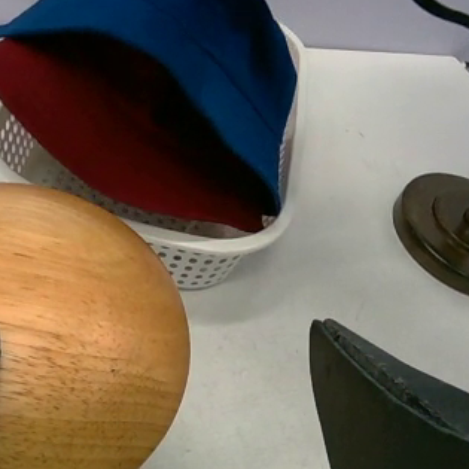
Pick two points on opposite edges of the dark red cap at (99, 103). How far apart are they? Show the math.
True size ≈ 16.3 cm
Endpoints: (34, 38), (219, 224)
Size in the image = √((219 - 34)² + (224 - 38)²) = 262 px
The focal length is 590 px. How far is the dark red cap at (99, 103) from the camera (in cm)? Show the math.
Distance from the camera = focal length × true size / size in the image = 590 × 16.3 / 262 = 36.7 cm
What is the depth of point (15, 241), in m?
0.179
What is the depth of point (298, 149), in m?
0.489
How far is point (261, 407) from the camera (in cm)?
42.5
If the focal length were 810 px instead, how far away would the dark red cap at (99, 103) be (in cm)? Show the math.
Distance from the camera = focal length × true size / size in the image = 810 × 16.3 / 262 = 50.4 cm
